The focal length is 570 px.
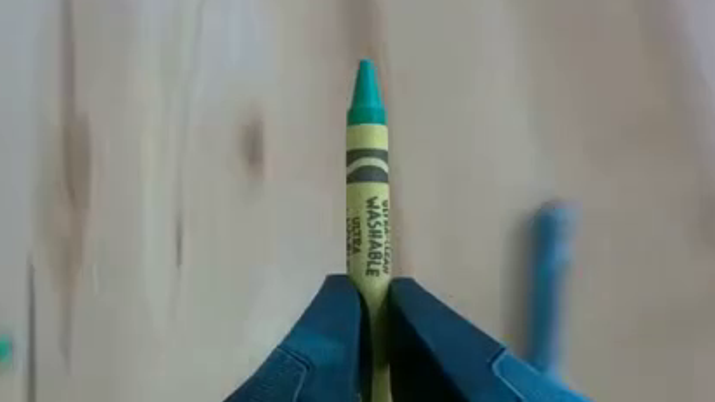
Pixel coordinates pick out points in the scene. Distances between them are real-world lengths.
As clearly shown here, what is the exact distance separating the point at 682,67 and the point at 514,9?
5.7 cm

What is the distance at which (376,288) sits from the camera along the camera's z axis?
0.382ft

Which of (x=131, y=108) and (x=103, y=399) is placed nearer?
(x=103, y=399)

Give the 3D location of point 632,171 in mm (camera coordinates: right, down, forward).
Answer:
(86, -9, 182)

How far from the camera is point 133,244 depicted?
0.19m

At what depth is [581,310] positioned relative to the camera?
17.3 centimetres

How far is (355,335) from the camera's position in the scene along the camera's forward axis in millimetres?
80

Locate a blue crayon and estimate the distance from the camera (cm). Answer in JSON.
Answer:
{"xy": [545, 275], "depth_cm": 17.6}

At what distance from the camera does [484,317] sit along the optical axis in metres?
0.18

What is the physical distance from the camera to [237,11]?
0.21 m

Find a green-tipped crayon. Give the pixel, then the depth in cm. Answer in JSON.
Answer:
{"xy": [367, 164], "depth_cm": 12.8}

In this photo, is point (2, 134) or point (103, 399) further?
point (2, 134)

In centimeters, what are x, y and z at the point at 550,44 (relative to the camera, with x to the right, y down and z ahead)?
(6.5, -5.3, 19.6)

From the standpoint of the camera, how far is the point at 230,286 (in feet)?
0.61

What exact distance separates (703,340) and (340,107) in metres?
0.13

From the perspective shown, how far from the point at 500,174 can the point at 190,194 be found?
105 millimetres

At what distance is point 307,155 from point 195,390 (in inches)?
3.35

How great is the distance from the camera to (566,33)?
19.6 centimetres
